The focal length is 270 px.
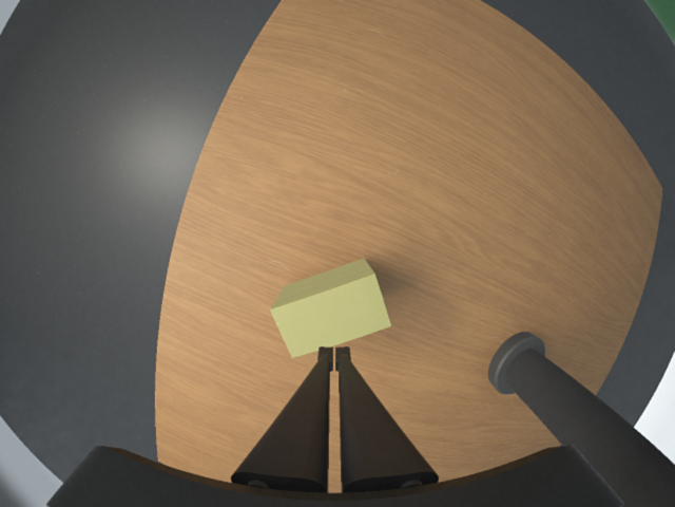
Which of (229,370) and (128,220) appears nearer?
(229,370)

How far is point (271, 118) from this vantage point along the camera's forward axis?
237 millimetres

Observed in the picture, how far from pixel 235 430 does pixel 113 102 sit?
129.0cm

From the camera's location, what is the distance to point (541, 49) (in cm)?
22.3

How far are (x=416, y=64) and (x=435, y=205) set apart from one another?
0.16 m

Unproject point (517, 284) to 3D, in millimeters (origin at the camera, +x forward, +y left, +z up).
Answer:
(272, -217, -37)

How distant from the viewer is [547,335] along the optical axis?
287mm

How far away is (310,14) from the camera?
21.7 centimetres

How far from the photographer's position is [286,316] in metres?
0.20

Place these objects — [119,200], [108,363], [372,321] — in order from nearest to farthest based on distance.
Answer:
[372,321] < [119,200] < [108,363]

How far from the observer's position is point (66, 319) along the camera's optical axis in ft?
2.88

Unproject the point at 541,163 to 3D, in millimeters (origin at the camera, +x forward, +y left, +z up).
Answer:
(250, -250, 111)

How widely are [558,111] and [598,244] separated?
0.20 meters

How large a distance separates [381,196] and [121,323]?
4.042ft

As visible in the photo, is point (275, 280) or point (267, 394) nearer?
point (275, 280)

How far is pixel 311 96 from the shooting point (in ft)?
0.77

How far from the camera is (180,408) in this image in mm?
286

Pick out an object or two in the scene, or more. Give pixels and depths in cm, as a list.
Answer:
- block (330, 308): 19.8 cm
